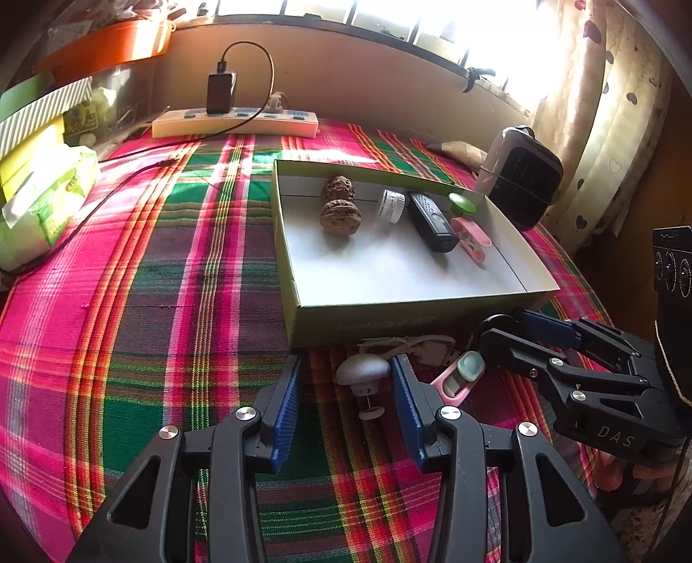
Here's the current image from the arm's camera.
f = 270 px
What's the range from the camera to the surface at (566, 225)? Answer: Depth: 67.9cm.
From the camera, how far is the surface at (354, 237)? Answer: The depth is 20.2cm.
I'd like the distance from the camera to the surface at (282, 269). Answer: Approximately 14.0cm.
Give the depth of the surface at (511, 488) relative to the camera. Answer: About 4.9cm.
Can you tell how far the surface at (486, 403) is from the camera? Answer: Looks like 13.9cm.
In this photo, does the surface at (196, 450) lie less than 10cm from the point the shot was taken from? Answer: Yes
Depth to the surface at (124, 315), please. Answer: About 11.4cm.
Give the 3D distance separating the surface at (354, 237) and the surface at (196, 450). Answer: I get 17.5cm.
